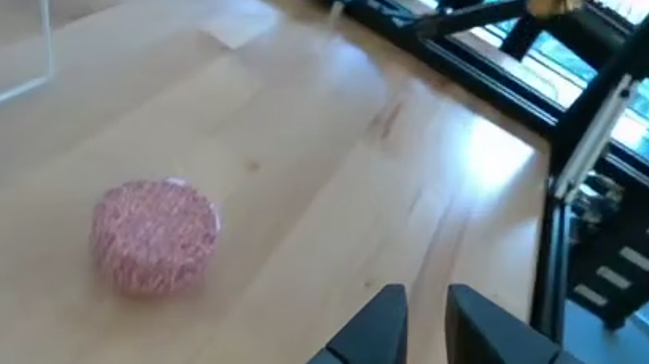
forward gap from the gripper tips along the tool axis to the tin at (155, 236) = 0.147 m
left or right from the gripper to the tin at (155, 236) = Left
